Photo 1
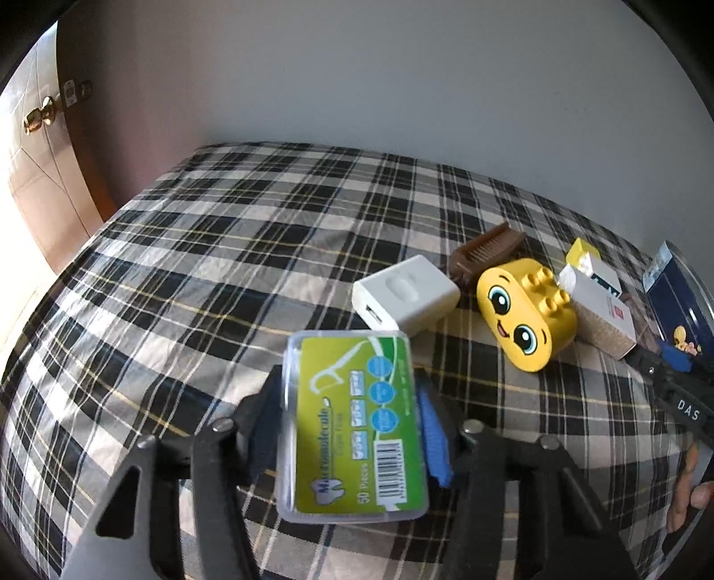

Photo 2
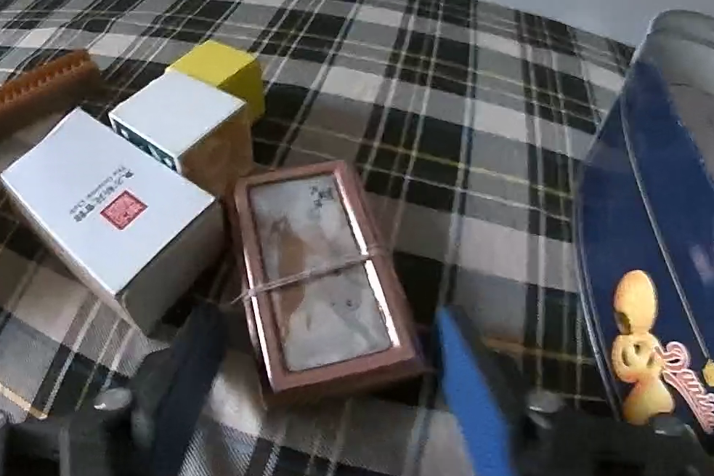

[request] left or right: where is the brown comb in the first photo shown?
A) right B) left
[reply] A
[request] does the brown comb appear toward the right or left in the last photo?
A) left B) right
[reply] A
